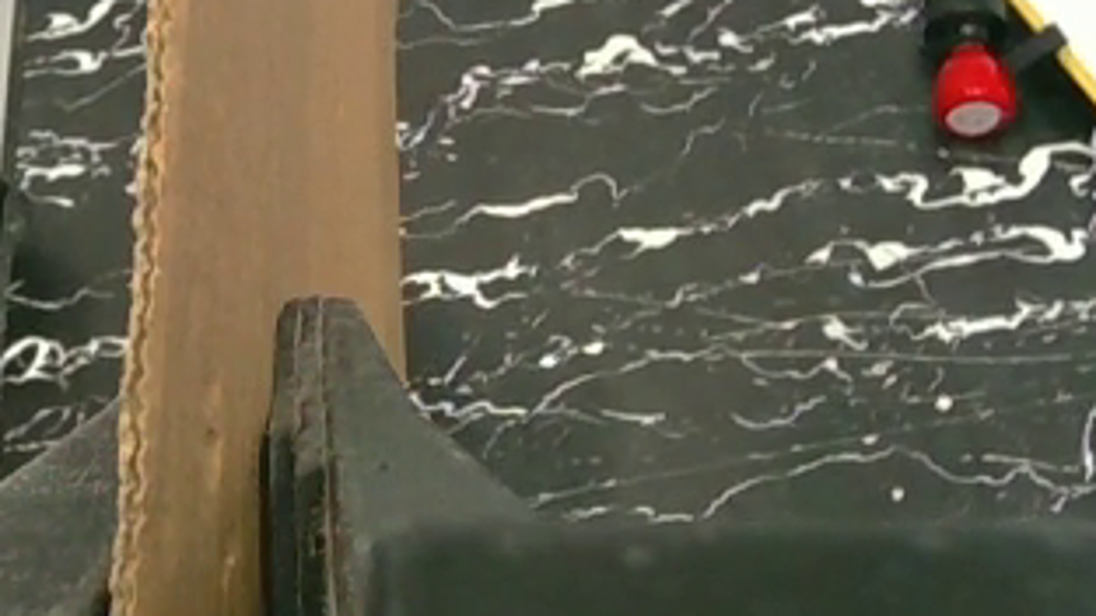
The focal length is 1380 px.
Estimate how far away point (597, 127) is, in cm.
73.3
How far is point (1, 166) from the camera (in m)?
0.829
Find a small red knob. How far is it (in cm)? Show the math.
Location: (978, 103)
Edge pixels: (976, 43), (976, 138)
Size in pixels = 138 - 43 = 95 px
True size ≈ 4.6 cm
Depth = focal length * true size / size in pixels = 1380 * 4.6 / 95 = 66.8 cm
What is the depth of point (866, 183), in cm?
67.1
